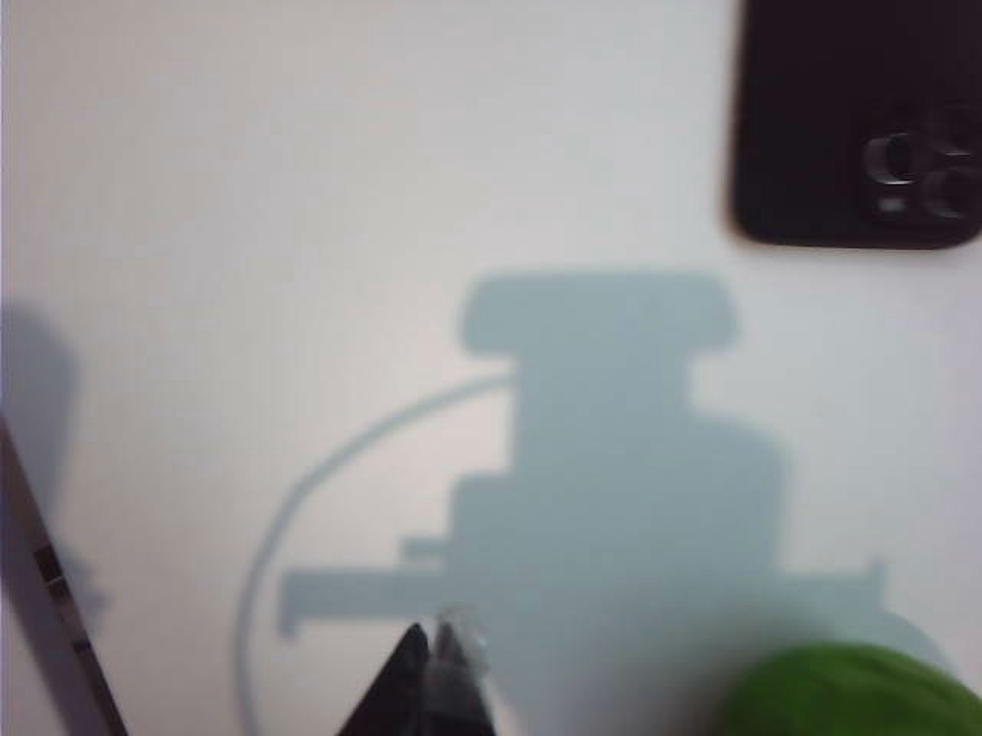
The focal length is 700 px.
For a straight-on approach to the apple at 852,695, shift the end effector 4 inches right and 3 inches down.
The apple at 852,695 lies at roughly 7 inches from the camera.
